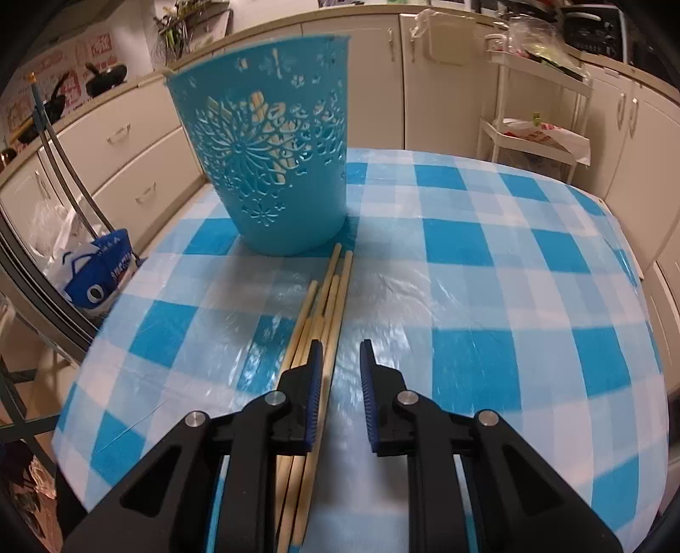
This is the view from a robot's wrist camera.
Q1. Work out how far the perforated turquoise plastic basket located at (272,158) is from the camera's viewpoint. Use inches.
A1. approximately 5.5 inches

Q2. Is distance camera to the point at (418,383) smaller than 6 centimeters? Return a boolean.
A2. false

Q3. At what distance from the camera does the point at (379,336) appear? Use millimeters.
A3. approximately 156 millimeters

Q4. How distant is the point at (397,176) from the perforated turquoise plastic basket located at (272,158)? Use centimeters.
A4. approximately 17.9 centimeters

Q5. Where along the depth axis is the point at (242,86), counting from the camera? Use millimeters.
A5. approximately 98 millimeters

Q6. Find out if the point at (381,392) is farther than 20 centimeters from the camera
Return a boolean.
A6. false

